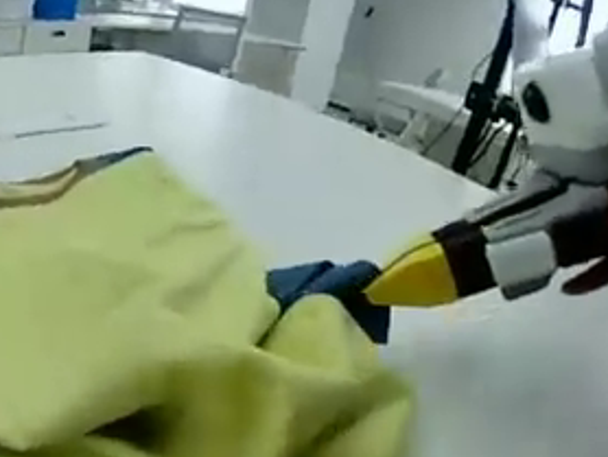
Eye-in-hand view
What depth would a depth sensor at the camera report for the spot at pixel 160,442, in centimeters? roughly 14.1 centimeters
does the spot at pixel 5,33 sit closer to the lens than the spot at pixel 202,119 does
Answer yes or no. no
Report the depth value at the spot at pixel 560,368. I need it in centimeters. roughly 28.1 centimeters
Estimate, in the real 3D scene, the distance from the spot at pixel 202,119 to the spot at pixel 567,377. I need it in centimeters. roughly 52.4 centimeters
